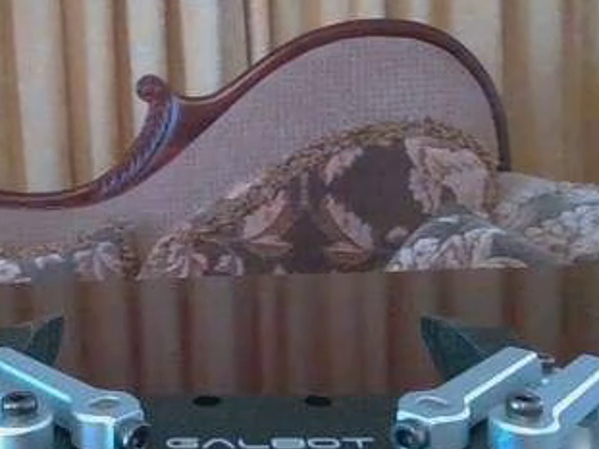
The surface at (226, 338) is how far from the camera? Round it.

The camera is 47 cm from the surface at (226, 338).

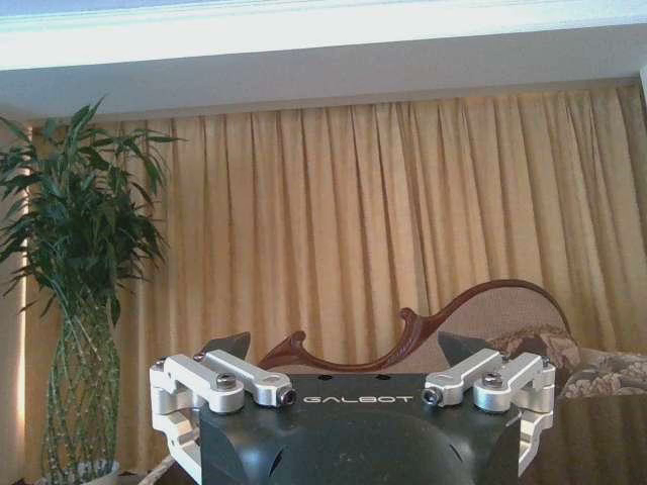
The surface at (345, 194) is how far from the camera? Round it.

The camera is 261 cm from the surface at (345, 194).

